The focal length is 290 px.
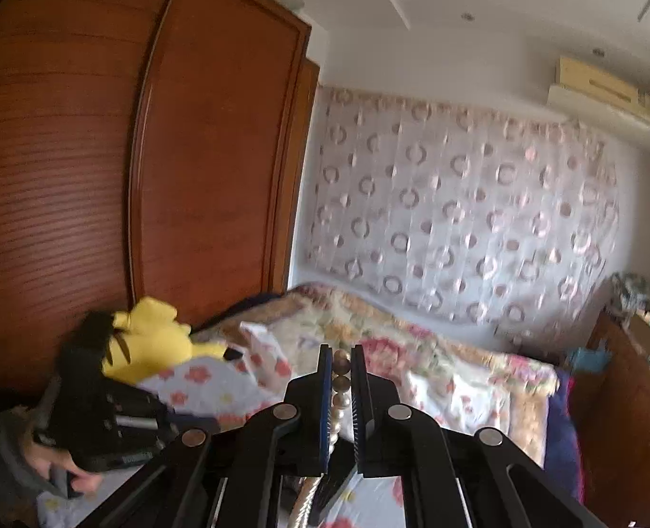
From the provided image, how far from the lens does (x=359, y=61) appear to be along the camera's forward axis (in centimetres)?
193.7

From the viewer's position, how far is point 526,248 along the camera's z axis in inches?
62.97

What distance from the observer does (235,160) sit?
1.09 meters

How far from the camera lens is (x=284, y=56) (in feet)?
3.58

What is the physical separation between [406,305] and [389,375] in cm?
117.7

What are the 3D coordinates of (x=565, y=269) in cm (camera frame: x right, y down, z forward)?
(157.0, 0.8, 144.6)

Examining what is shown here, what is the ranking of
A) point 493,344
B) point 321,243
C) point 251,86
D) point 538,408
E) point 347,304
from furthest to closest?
point 321,243 > point 493,344 > point 347,304 > point 251,86 > point 538,408

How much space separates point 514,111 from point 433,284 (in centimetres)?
138.2

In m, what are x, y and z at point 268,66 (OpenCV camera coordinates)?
(-0.255, -0.853, 1.038)

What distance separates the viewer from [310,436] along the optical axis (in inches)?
2.82

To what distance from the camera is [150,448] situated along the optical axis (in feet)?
0.55

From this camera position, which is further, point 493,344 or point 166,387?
point 493,344

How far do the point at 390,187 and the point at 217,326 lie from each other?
1.52 m

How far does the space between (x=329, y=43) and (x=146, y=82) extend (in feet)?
6.60

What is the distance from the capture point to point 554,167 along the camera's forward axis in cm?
139.2

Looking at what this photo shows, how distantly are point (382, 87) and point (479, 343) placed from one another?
6.675ft

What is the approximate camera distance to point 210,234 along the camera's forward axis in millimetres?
1102

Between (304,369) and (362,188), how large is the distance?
4.971 feet

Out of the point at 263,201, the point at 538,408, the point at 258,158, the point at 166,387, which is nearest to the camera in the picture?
the point at 166,387

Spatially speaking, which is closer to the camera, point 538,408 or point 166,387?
point 166,387

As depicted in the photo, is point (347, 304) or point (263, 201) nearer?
point (263, 201)

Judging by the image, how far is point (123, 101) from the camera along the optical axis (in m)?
0.64

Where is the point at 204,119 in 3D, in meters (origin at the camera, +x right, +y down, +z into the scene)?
(-0.436, -0.521, 0.898)
